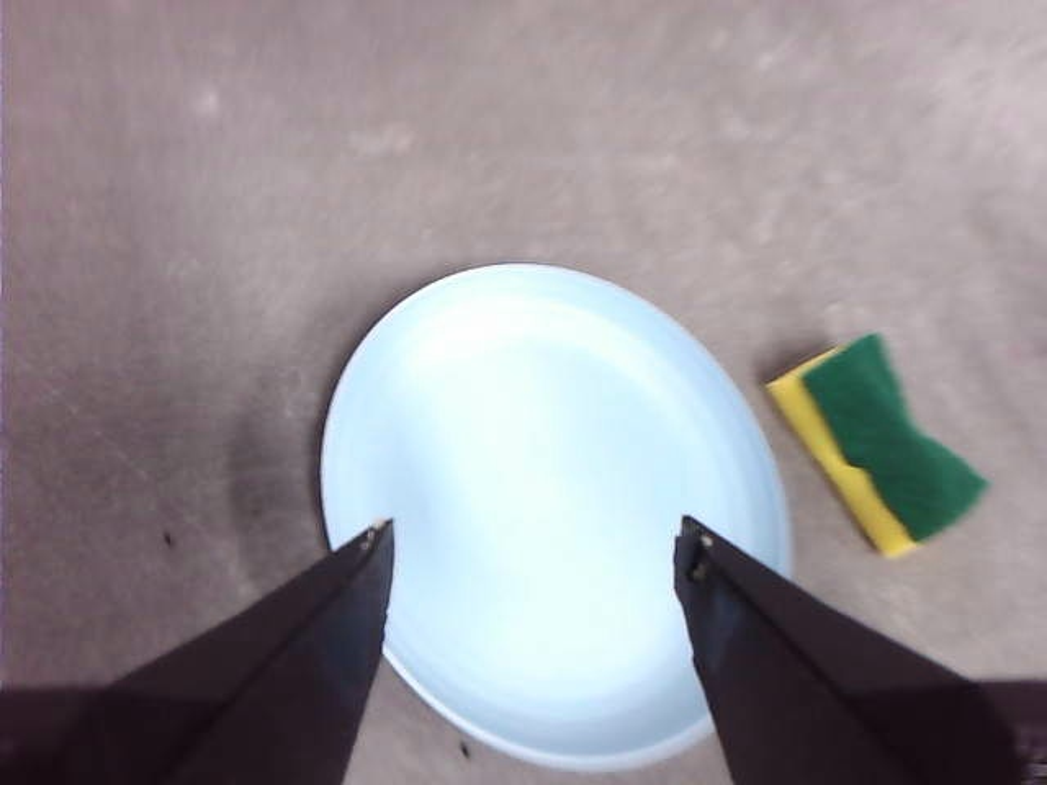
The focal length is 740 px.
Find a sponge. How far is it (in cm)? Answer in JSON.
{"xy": [903, 483], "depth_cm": 37.3}
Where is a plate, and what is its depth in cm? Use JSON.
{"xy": [535, 424], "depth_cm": 32.8}
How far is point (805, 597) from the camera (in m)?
0.099
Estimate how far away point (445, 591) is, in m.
0.281
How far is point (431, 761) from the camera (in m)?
0.260
